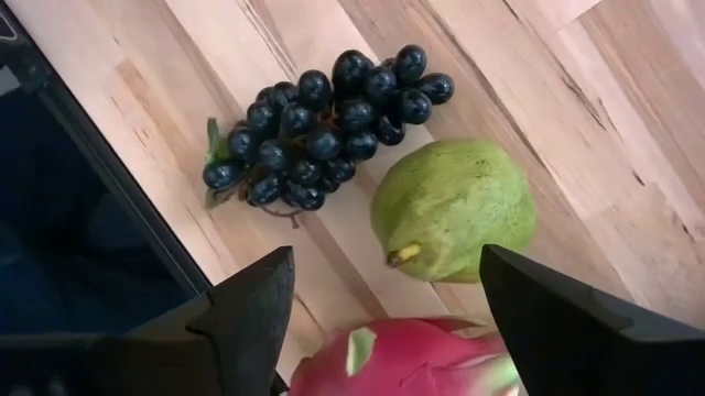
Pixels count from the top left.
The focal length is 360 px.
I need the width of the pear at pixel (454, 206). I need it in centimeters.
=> approx. 7.9 centimeters
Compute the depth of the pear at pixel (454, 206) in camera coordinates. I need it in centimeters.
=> approx. 14.8 centimeters
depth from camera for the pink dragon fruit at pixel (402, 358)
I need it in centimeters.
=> approx. 17.4 centimeters
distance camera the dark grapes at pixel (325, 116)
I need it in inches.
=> approx. 7.4 inches
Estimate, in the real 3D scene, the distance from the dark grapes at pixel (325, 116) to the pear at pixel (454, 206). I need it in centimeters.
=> approx. 8.5 centimeters
